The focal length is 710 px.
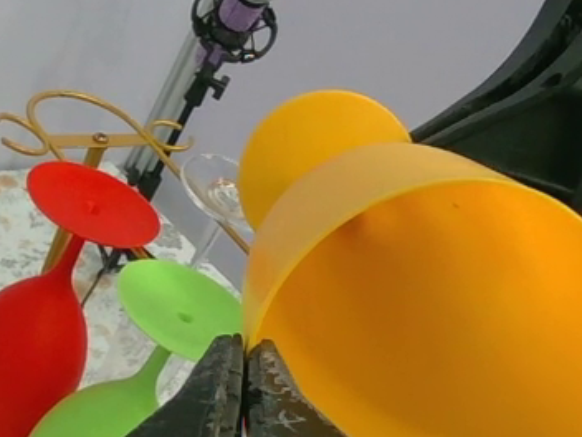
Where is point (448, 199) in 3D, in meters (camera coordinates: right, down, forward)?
(0.040, -0.005, 0.183)

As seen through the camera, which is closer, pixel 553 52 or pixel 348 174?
pixel 348 174

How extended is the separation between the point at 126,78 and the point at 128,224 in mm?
709

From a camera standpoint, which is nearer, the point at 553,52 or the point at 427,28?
the point at 553,52

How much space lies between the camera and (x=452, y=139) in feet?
0.957

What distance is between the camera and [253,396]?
10.6 centimetres

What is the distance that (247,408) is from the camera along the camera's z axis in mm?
107

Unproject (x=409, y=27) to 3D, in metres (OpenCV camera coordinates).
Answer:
(0.149, -0.241, 0.925)

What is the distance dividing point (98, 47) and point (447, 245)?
0.855 m

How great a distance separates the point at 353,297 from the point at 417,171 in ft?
0.197

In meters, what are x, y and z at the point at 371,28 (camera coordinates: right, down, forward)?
(0.104, -0.247, 0.952)

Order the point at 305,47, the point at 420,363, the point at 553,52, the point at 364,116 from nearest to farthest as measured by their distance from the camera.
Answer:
the point at 420,363, the point at 364,116, the point at 553,52, the point at 305,47

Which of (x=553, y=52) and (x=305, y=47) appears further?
(x=305, y=47)

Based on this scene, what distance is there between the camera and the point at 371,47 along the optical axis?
3.130 ft

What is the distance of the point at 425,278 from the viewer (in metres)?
0.187

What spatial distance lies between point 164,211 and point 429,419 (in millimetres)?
954

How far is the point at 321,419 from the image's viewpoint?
0.095m

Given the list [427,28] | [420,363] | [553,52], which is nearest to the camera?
[420,363]

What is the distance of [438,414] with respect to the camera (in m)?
0.168

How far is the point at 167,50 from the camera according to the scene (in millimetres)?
1064

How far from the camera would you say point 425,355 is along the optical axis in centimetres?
17.8

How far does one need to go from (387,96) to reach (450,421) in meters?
0.814

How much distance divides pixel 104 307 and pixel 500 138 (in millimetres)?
646
